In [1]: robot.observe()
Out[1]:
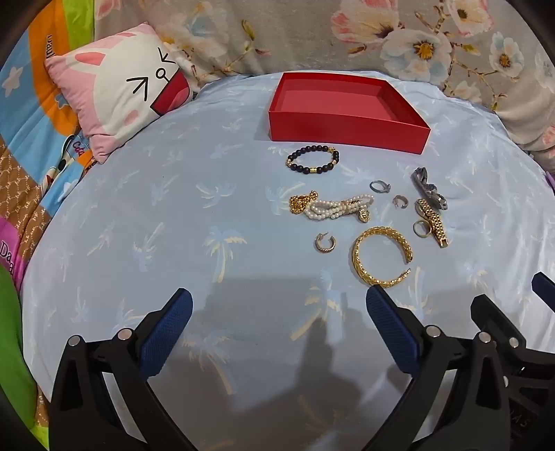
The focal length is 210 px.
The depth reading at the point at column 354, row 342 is 133mm.
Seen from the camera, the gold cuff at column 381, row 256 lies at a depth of 174mm.
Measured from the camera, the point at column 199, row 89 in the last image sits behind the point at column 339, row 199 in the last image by 326mm.
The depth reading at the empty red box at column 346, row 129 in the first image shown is 265mm.
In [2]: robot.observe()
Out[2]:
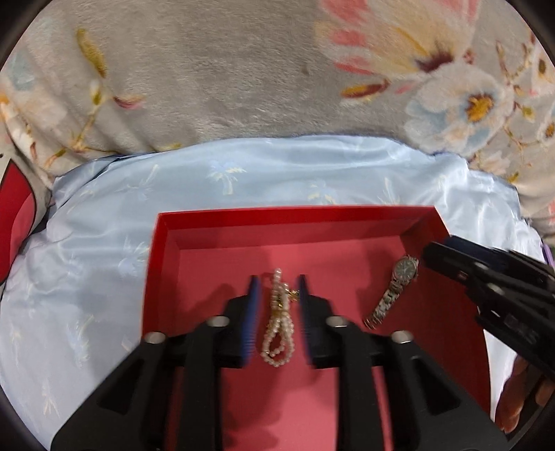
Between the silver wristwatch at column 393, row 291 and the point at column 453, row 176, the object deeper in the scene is the point at column 453, row 176.
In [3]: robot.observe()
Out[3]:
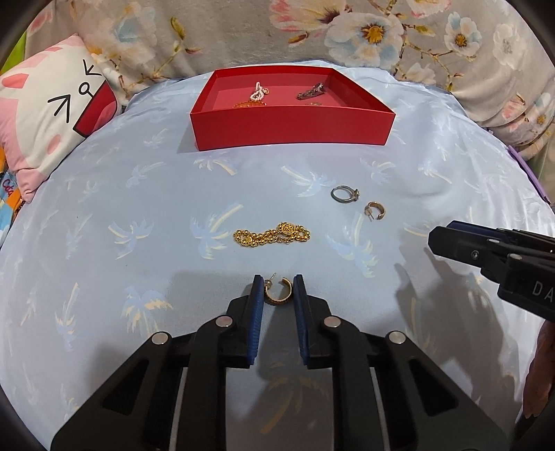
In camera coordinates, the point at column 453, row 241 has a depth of 97mm.
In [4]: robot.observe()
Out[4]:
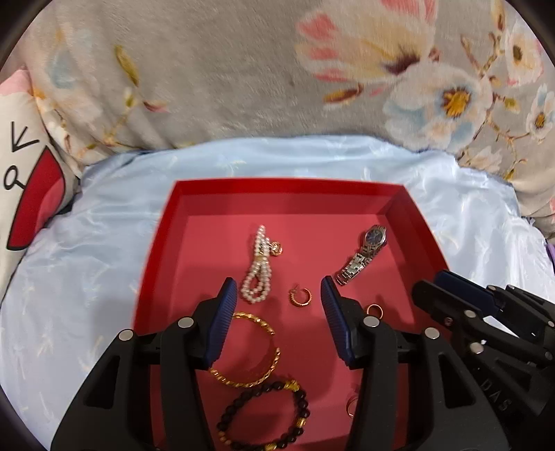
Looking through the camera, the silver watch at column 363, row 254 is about 196mm away.
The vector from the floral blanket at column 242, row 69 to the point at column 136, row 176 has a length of 195mm.
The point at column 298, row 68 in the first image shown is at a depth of 485mm.
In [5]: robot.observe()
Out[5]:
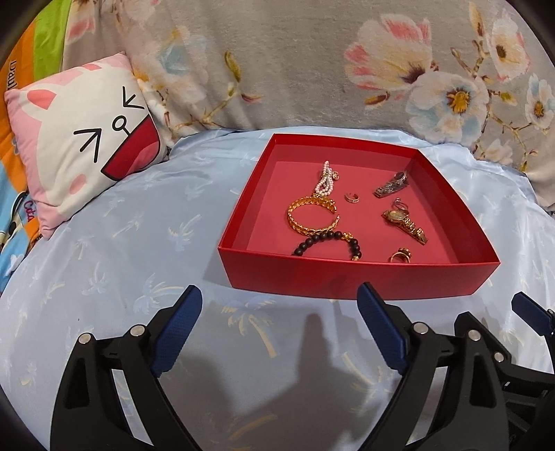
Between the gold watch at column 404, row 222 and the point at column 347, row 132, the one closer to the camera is the gold watch at column 404, row 222.
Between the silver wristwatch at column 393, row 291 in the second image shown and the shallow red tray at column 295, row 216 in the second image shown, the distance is 110mm.
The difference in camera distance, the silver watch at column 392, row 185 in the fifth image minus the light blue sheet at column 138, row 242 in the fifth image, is 58mm.
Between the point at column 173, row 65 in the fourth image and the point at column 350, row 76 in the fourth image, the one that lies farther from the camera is the point at column 350, row 76 in the fourth image.
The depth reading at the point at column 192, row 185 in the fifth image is 296mm.
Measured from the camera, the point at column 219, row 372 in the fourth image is 125mm away.
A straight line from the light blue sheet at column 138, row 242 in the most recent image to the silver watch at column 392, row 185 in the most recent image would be 336mm long.
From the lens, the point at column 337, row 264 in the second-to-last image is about 194mm away.
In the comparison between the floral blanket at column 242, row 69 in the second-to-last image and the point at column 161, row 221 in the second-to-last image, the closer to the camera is the point at column 161, row 221 in the second-to-last image.
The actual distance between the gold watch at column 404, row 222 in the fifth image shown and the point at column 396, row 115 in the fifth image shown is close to 293mm.
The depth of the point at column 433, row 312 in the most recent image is 136mm.
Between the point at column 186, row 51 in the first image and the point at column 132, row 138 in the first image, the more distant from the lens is the point at column 186, row 51 in the first image.
